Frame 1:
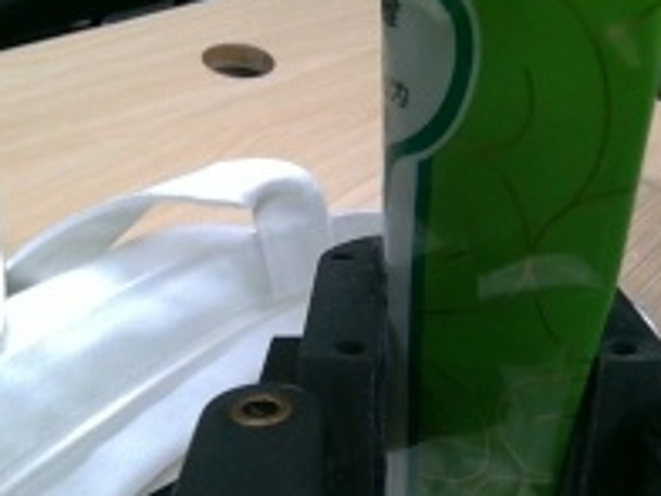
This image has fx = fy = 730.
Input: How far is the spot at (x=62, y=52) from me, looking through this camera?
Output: 49.9 centimeters from the camera.
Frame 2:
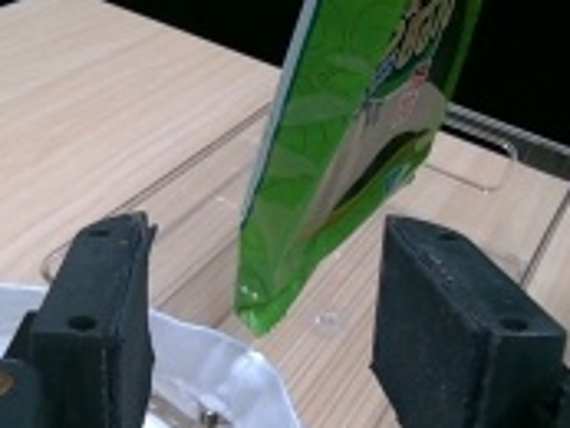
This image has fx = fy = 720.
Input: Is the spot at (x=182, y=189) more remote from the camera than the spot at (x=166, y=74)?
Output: nope
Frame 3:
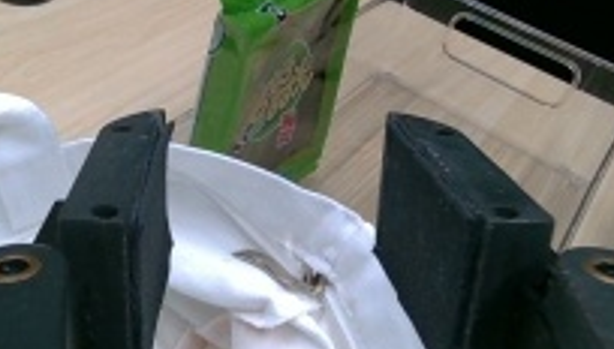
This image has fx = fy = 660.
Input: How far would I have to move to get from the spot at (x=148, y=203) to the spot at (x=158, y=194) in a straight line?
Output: Roughly 0.8 centimeters in a straight line.
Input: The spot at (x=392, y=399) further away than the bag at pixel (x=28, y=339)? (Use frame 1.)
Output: nope
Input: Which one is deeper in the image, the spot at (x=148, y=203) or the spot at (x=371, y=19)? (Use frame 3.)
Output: It's the spot at (x=371, y=19).
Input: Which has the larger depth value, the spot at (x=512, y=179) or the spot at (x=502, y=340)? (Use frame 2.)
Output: Looks like the spot at (x=512, y=179).
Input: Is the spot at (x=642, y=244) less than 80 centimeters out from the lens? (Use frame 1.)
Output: yep
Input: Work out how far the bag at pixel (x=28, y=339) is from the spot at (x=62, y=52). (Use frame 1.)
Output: It's about 33.3 centimeters.
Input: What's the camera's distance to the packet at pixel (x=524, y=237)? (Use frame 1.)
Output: Roughly 6.9 centimeters from the viewpoint.
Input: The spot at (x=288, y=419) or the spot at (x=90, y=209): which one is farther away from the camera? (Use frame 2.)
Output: It's the spot at (x=90, y=209).
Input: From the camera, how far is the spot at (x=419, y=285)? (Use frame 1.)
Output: The spot at (x=419, y=285) sits about 7.5 centimeters away.
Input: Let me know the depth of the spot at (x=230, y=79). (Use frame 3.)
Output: Estimated at 24.2 centimeters.
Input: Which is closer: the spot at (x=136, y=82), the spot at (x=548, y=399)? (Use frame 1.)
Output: The nearer one is the spot at (x=548, y=399).
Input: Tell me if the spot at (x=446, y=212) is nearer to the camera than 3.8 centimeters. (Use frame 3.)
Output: nope
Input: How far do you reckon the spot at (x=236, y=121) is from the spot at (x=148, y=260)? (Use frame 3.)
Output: Straight line: 17.6 centimeters.
